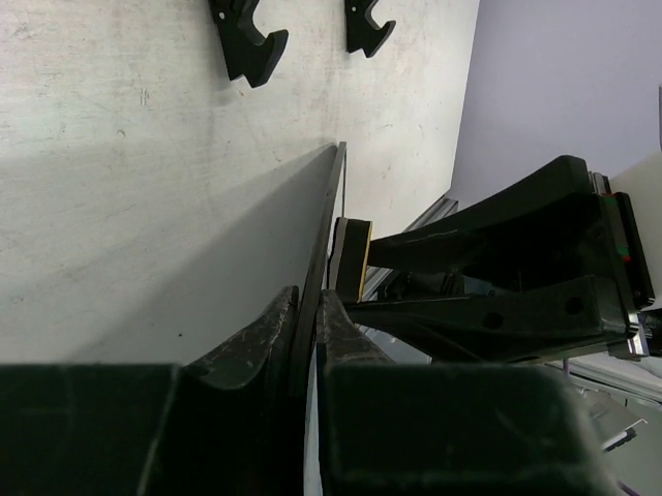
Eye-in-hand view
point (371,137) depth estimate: 41 centimeters
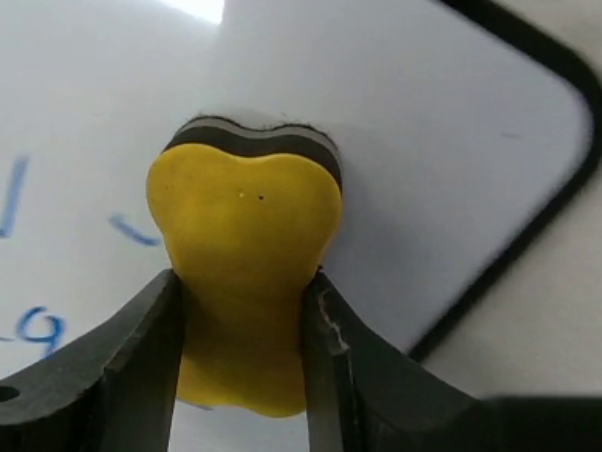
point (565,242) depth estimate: 14 centimeters
